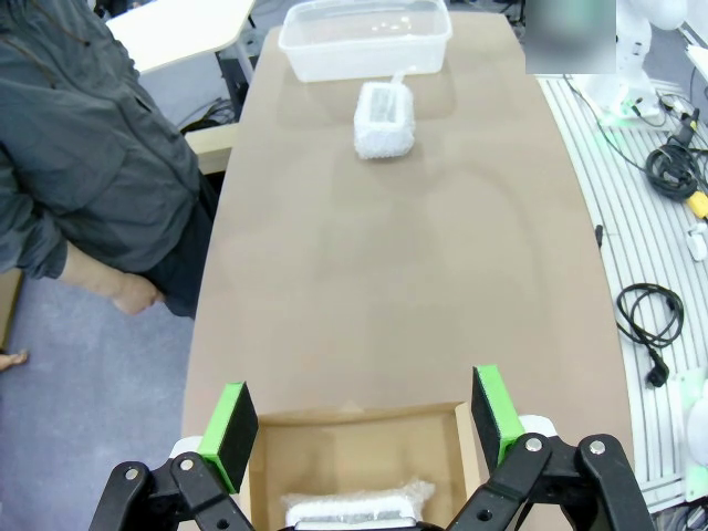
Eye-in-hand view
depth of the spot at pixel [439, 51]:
66 cm
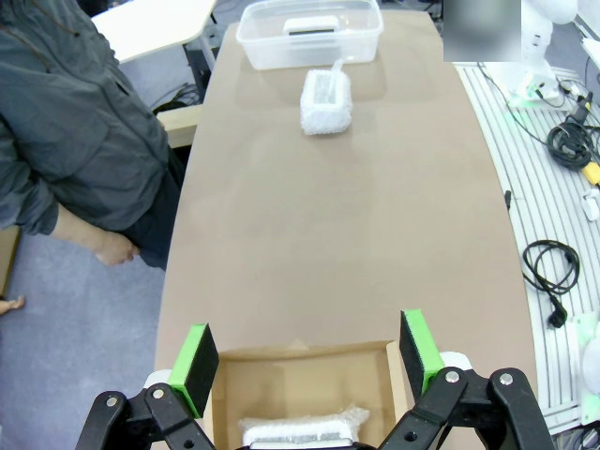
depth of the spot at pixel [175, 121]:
168 cm
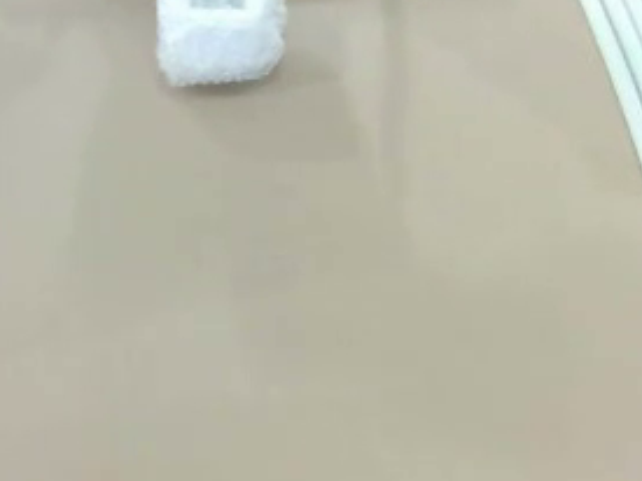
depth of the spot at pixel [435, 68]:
67 cm
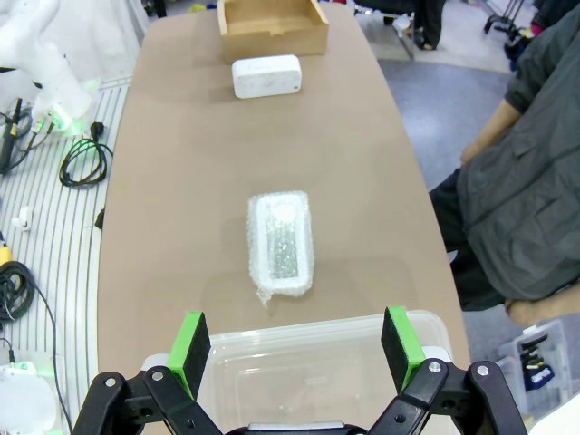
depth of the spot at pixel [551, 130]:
40 cm
